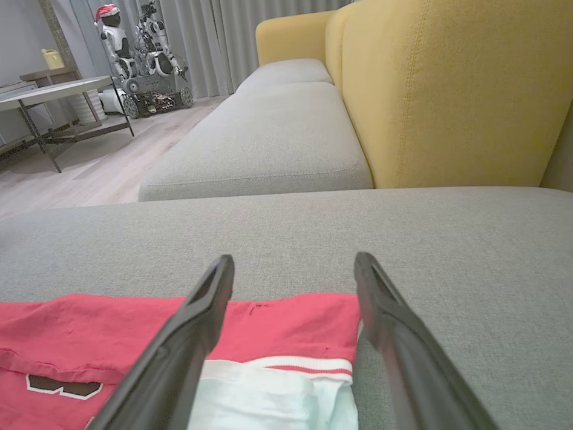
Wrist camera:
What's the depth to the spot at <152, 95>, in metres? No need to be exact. The camera is 3.19 m from the spot at <152, 95>.
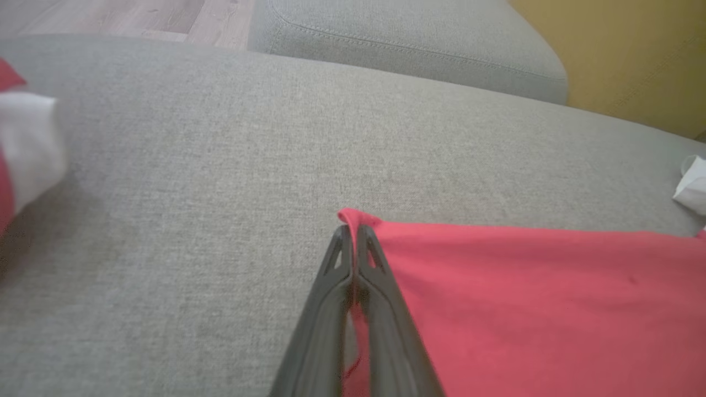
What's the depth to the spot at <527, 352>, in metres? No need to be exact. The camera is 0.11 m from the spot at <527, 352>.
